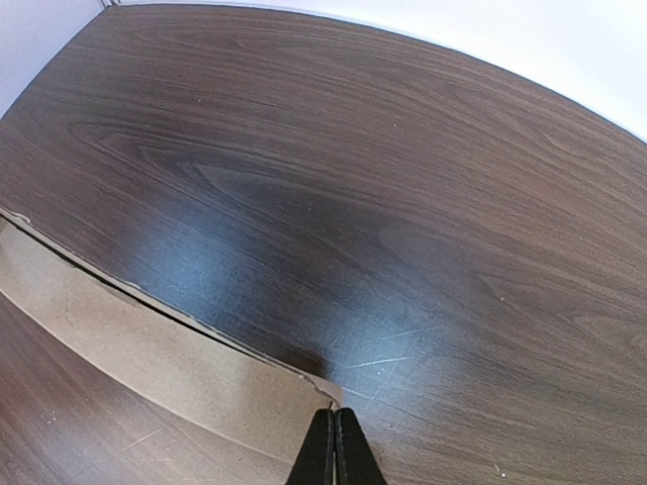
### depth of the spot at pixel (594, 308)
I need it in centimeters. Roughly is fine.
21 cm.

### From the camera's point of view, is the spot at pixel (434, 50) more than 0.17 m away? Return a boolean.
True

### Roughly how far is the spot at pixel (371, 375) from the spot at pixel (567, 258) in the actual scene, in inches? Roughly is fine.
roughly 7 in

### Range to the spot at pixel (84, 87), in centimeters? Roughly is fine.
Roughly 40 cm from the viewpoint.

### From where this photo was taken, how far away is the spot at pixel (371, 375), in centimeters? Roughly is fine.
Looks like 22 cm.

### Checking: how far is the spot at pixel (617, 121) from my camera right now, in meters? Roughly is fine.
0.28 m from the camera.

